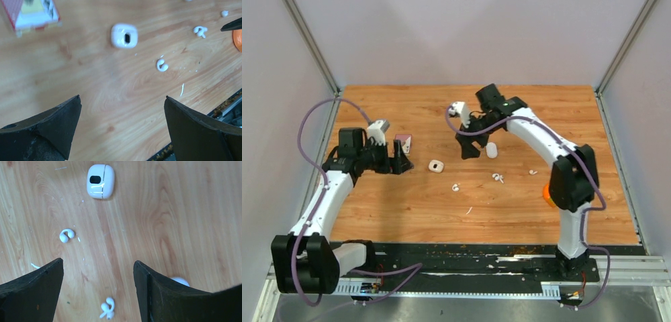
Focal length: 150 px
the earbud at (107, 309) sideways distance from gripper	0.5 in to the right
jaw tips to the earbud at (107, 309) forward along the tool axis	0.2 in
